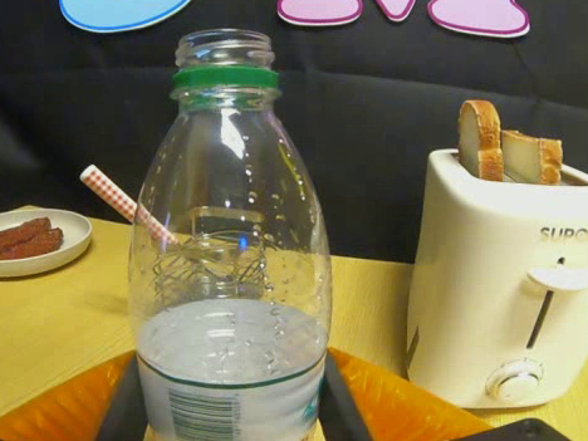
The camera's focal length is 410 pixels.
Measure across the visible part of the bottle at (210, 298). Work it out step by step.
Actual span ≈ 5.5 cm
Opposite edges: (130, 297), (331, 301)
Apparent span = sqrt((331 - 130)^2 + (301 - 297)^2) = 201 px
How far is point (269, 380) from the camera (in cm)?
9.6
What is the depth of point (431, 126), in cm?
46.9
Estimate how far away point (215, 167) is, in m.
0.10
